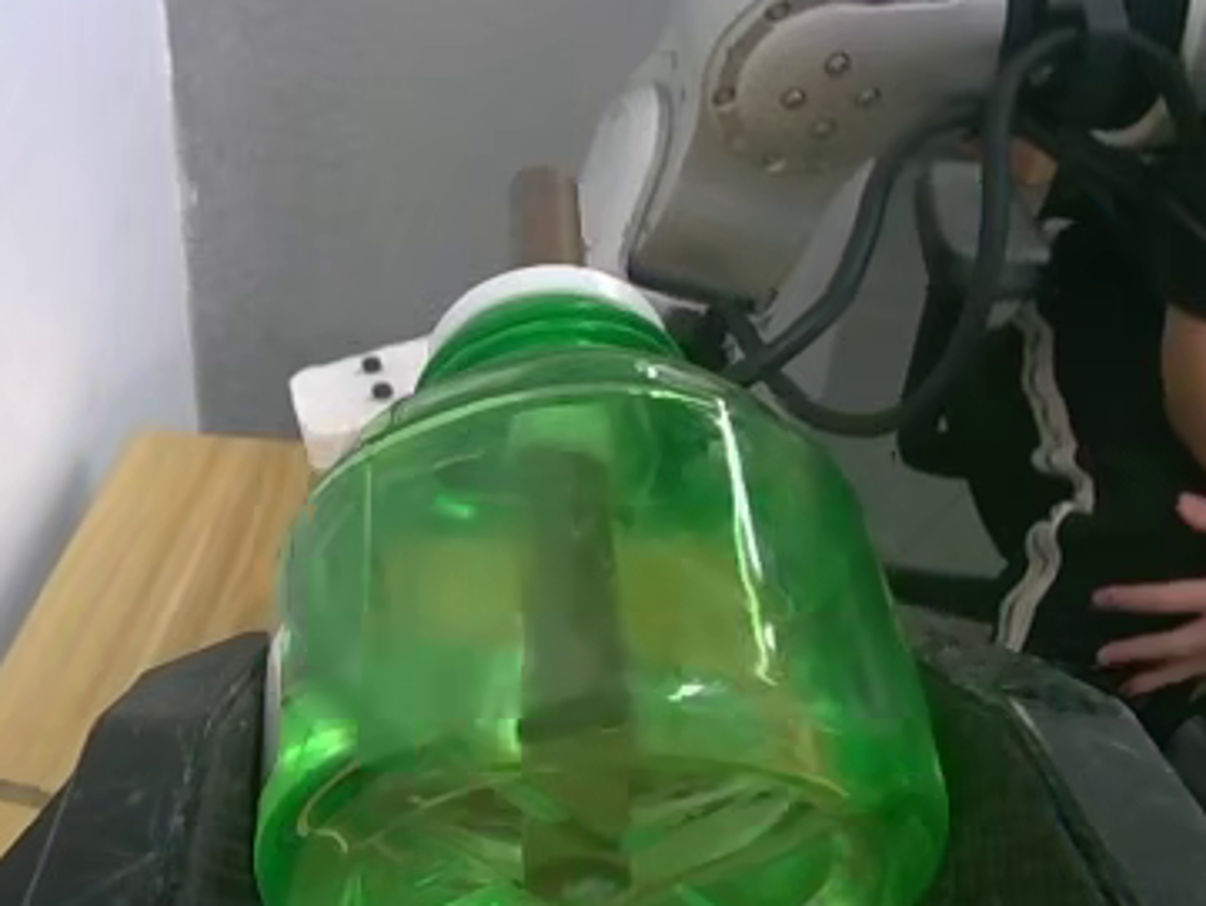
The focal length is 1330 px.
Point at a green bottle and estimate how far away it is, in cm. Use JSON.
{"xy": [606, 750], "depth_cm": 6.9}
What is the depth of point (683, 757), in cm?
6.9
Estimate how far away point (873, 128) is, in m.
0.272
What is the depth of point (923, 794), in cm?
7.4
